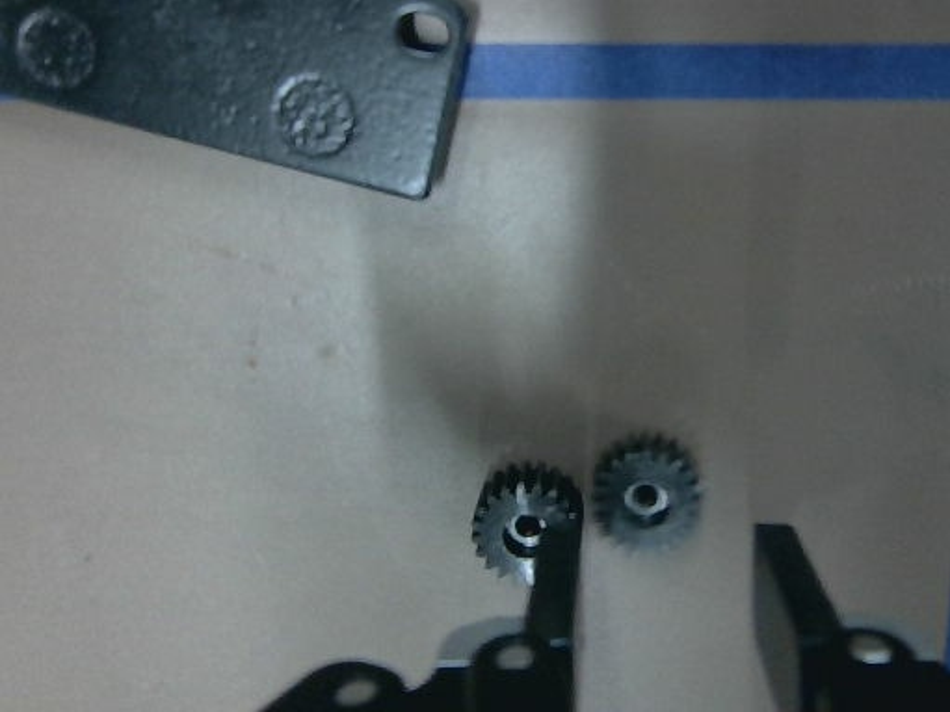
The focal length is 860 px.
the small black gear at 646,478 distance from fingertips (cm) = 2.0
